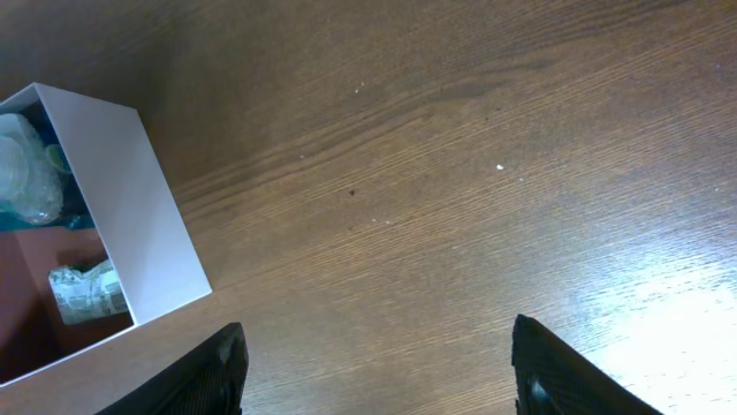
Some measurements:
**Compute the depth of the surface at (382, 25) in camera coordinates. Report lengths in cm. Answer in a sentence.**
The surface at (382, 25) sits about 31.1 cm away.

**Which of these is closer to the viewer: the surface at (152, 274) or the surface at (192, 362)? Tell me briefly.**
Closer: the surface at (192, 362)

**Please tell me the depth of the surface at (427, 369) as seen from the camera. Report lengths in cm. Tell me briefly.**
31.7 cm.

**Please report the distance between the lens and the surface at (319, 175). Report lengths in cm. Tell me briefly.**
Roughly 32.7 cm.

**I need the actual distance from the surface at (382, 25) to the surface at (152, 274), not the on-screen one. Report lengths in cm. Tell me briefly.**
Straight line: 27.4 cm.

